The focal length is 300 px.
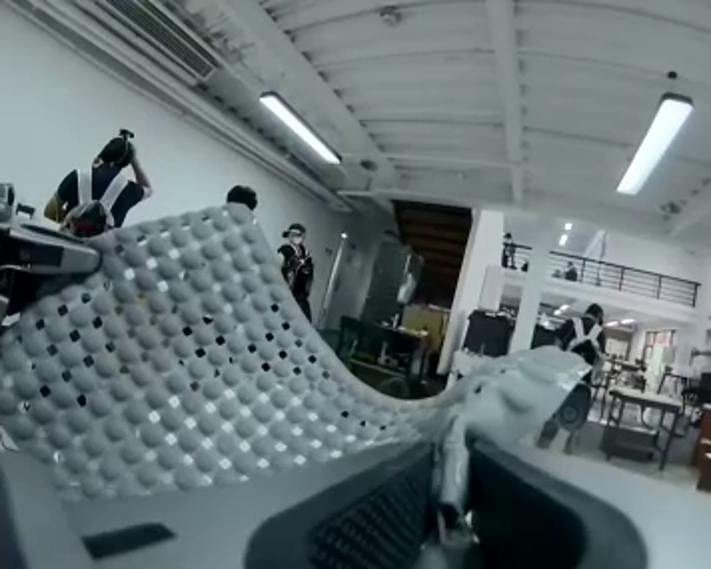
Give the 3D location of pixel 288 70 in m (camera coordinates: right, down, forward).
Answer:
(-0.599, -1.585, 2.107)

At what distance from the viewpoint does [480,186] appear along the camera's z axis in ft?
10.345

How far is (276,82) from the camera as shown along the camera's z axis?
253.3 cm

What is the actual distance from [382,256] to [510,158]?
86.17 inches

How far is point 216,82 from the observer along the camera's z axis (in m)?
2.775

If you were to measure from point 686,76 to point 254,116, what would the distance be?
381.9 centimetres

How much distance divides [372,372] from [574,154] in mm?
3211

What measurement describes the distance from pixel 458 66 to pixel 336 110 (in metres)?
1.236

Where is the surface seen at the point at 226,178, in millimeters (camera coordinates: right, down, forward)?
(-1557, -1211, 3573)

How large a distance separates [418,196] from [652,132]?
8.866ft

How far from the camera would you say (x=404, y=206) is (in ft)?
13.845

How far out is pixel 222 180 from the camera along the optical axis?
3543 millimetres

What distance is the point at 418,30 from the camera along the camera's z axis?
153.2 cm

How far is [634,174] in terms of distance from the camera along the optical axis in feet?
4.719

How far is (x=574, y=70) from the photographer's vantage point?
1246 mm

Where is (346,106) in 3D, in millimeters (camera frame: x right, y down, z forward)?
(-164, -1644, 2668)

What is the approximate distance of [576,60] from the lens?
1.178 meters

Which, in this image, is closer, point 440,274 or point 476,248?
point 476,248

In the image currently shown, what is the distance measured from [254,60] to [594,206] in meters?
3.583

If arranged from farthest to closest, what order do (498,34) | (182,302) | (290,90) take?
(290,90)
(498,34)
(182,302)

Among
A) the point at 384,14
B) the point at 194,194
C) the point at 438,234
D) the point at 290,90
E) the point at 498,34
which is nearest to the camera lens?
the point at 498,34

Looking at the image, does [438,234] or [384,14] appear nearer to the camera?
[384,14]

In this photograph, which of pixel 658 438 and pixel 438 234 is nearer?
pixel 658 438
